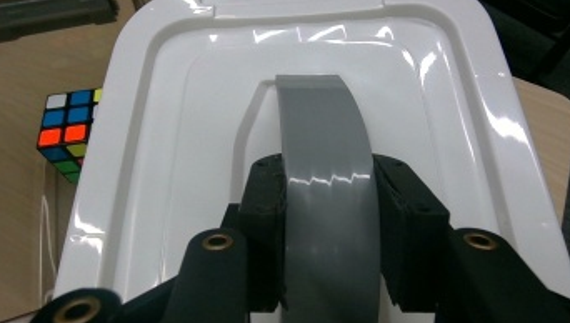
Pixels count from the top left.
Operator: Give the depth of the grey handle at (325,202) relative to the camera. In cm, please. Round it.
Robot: 9 cm.
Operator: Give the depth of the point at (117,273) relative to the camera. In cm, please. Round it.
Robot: 15 cm.
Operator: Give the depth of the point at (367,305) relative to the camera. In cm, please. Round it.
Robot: 8 cm.
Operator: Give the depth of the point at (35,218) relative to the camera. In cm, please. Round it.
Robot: 31 cm.
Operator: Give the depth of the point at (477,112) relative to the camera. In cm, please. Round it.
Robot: 17 cm.
